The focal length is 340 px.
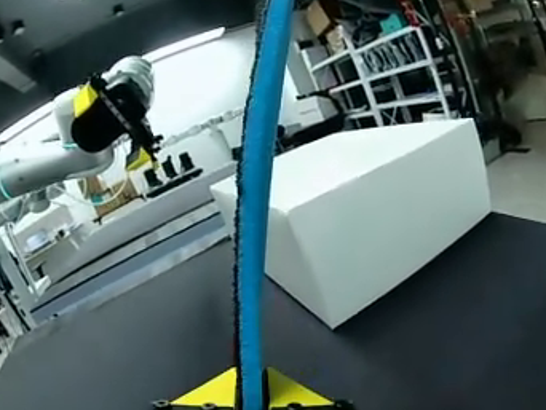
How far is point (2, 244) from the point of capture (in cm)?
150.3

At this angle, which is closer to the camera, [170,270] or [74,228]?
[170,270]

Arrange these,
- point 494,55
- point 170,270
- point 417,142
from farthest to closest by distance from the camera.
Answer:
point 494,55, point 170,270, point 417,142

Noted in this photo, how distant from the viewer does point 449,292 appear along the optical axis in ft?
1.026

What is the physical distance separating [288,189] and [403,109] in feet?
13.465

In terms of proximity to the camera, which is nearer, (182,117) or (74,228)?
(74,228)

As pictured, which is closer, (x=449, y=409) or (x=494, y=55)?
(x=449, y=409)

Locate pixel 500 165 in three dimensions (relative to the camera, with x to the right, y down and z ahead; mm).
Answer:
(2074, -430, 2549)

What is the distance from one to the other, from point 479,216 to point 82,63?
16.596ft

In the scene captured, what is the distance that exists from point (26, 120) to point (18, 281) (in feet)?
10.715

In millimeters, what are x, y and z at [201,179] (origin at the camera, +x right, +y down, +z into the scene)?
(-489, -182, 2290)

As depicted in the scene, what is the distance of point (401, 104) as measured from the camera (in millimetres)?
3380

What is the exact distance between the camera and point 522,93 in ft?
11.412

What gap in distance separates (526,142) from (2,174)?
4.047 metres

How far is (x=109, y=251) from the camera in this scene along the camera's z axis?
127.3 cm

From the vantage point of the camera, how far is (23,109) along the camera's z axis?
3721 mm

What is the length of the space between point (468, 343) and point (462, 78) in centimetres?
327.8

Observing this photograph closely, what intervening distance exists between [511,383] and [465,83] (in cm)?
330.4

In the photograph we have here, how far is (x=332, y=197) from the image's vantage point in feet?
1.012

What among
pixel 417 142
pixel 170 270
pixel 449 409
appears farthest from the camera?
pixel 170 270

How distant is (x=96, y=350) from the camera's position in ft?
1.593

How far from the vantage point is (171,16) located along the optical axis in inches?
166.47

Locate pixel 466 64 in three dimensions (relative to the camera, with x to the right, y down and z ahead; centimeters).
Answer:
(204.9, -154.7, 291.3)
